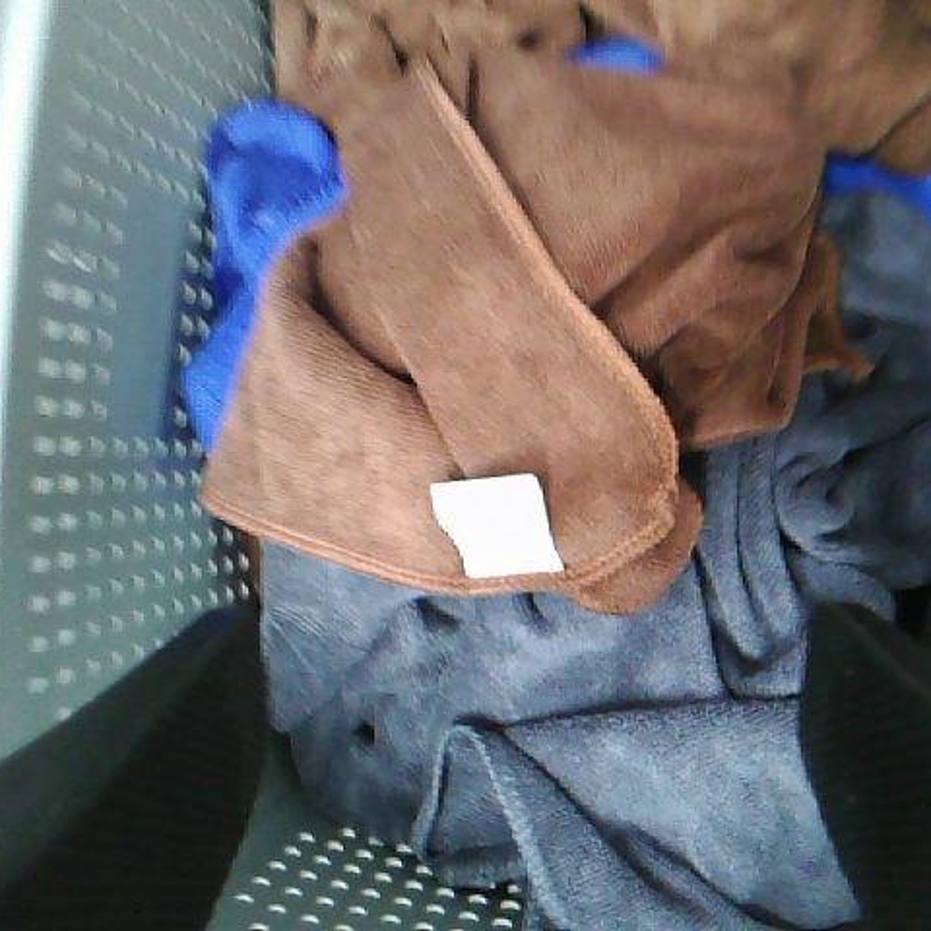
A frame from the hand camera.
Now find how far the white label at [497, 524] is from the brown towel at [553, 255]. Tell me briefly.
It comes to 0.07 metres.
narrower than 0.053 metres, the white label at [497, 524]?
yes
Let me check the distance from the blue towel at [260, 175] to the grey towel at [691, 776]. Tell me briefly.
~0.23 metres
